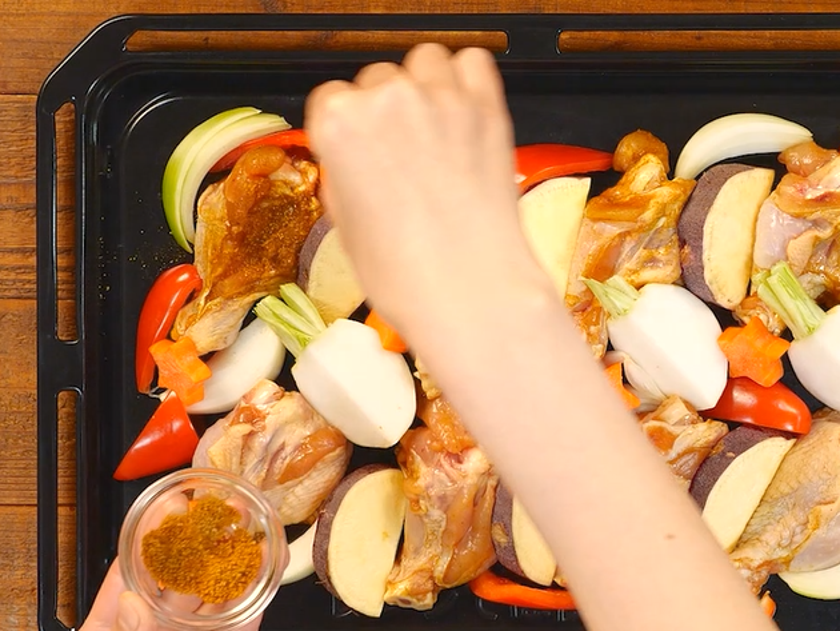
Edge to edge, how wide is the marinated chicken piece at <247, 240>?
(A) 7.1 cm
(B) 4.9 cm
(B) 4.9 cm
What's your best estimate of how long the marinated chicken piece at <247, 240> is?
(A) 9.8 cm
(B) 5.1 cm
(A) 9.8 cm
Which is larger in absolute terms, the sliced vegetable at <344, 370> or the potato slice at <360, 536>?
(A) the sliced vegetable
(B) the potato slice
(A) the sliced vegetable
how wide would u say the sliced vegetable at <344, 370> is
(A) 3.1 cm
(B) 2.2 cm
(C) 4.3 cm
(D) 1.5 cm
(C) 4.3 cm
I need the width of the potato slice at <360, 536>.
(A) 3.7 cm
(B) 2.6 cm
(A) 3.7 cm
